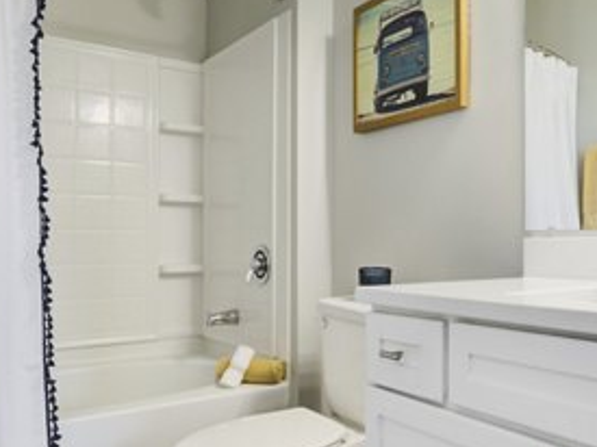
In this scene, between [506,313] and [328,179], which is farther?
[328,179]

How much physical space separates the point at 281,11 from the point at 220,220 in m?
0.92

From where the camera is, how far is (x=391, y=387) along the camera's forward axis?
1141 millimetres

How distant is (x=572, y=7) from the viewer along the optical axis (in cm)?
138

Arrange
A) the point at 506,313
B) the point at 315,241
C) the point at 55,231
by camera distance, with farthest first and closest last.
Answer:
the point at 55,231 → the point at 315,241 → the point at 506,313

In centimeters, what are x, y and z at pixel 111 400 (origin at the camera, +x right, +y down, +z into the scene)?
(-76, 75, 261)

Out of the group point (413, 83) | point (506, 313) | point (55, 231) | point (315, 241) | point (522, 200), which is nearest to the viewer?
point (506, 313)

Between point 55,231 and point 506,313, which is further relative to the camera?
point 55,231

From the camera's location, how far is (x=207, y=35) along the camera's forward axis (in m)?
3.00

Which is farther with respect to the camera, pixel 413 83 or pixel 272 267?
pixel 272 267

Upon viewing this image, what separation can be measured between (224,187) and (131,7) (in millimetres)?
925

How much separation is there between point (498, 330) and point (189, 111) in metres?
2.31

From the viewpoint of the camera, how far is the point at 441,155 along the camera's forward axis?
175 cm

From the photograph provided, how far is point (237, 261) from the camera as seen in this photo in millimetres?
2560

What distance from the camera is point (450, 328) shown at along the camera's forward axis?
3.32 feet

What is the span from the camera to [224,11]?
2.80 metres

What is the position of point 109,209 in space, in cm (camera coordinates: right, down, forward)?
(-79, -6, 273)

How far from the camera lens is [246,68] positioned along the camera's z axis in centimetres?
252

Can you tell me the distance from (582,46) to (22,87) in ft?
4.71

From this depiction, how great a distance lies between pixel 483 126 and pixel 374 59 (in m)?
0.55

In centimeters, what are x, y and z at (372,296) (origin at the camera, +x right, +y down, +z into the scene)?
(15, 14, 116)

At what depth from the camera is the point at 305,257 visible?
221 centimetres

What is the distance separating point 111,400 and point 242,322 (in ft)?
2.13
